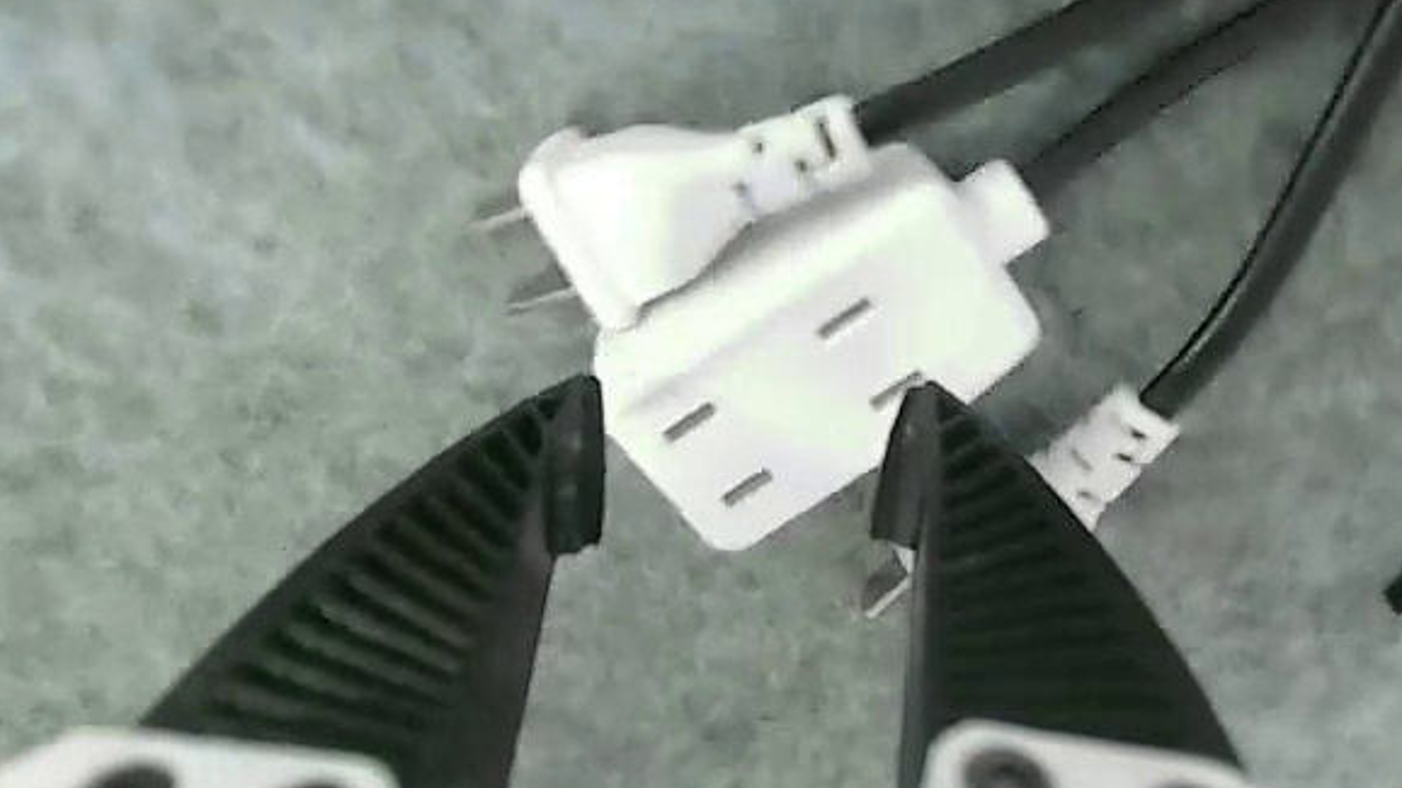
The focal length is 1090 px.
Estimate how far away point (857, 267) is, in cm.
13.0
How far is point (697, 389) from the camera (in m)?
0.135
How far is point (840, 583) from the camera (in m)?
0.172
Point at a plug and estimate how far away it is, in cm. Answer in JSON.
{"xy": [634, 209], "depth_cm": 13.1}
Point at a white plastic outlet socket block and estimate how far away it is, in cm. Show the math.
Pixel: (758, 384)
Opposite edges: (641, 468), (1029, 198)
Apparent size = sqrt((1029 - 641)**2 + (468 - 198)**2) = 473 px
Real size ~ 5.9 cm
Distance from the camera = focal length * real size / apparent size = 1090 * 5.9 / 473 = 13.6 cm
